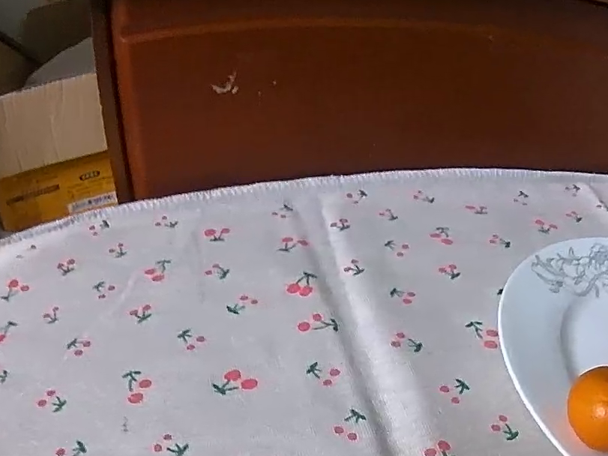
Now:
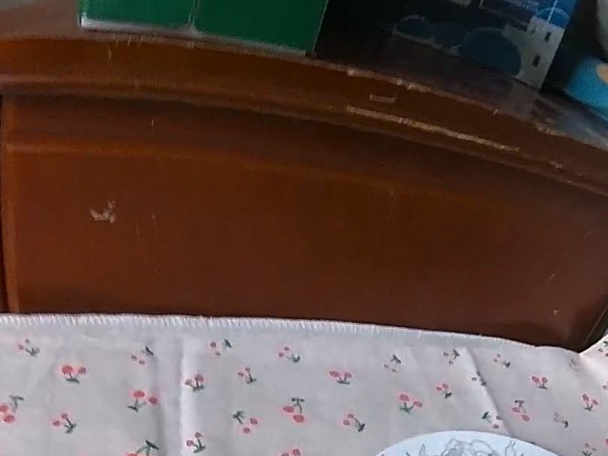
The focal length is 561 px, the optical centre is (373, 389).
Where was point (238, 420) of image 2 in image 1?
[390, 247]
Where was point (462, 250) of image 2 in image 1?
[563, 88]
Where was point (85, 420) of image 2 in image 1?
[238, 266]
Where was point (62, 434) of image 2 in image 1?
[216, 280]
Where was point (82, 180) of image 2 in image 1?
[201, 58]
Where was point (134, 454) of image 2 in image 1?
[294, 283]
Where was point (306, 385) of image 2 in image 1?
[446, 218]
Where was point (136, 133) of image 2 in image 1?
[248, 7]
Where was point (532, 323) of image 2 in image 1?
out of view
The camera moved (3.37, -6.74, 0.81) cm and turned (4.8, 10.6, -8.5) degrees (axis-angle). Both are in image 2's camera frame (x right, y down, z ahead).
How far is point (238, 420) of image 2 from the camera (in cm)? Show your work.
In image 1: (390, 247)
Lens distortion: small
Without the rotation = (390, 247) rotated by (-4.8, -10.6, 8.5) degrees = (304, 291)
Shift in y = 291 - 420 = -129 px
Pixels from centre = 291 - 389 = -98 px
Depth = (focal length * move down - pixels from centre * move ahead) / shift = (561 * (-6.74) - (-98) * 0.81) / (-129) = (-3781.14 - (-79.38)) / (-129) = -3701.76 / (-129) = 28.7 cm
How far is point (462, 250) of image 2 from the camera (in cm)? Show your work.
In image 1: (563, 88)
Lens distortion: too large to triangulate
Depth: about 34.4 cm
